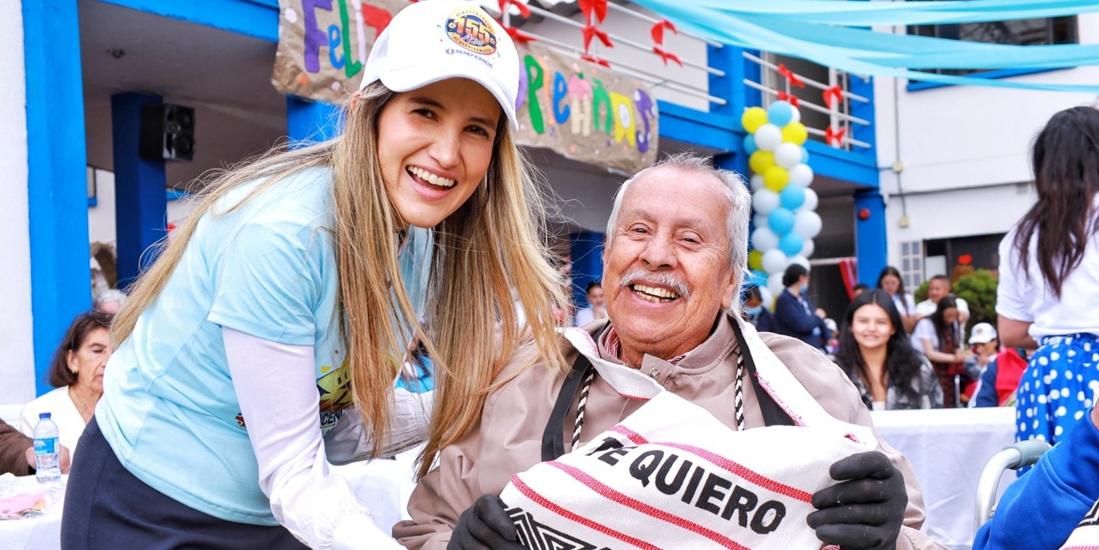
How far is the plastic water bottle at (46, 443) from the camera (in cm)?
277.9
